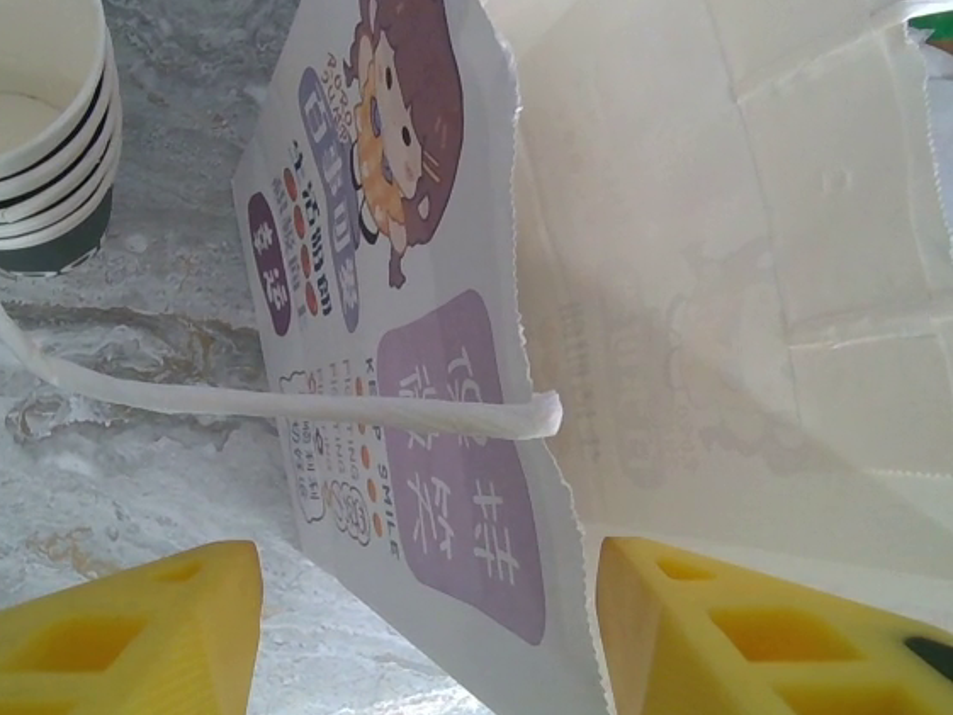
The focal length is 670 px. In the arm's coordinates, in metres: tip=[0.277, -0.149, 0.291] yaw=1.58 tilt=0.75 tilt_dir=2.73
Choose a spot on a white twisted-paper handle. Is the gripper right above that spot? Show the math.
White twisted-paper handle: pixel (532, 420)
Spot straight below the gripper: (238, 504)
Error right in the picture ≈ 0.016 m
Error up in the picture ≈ 0.023 m
Picture right, in the arm's axes = (cos(yaw), sin(yaw)) = (cos(1.58), sin(1.58)) = (-0.009, 1.000)
Picture up, in the arm's axes = (-sin(yaw), cos(yaw)) = (-1.000, -0.009)
Move = error right * picture right + error up * picture up = 0.016 * (-0.009, 1.000) + 0.023 * (-1.000, -0.009) = (-0.023, 0.016) m
Goal = tip + move = (0.277, -0.149) + (-0.023, 0.016) = (0.254, -0.133) m
Distance to move = sqrt((-0.023)^2 + 0.016^2) = 0.028 m
Lined up (within 0.02 m)? 0.028 >= 0.02, so no
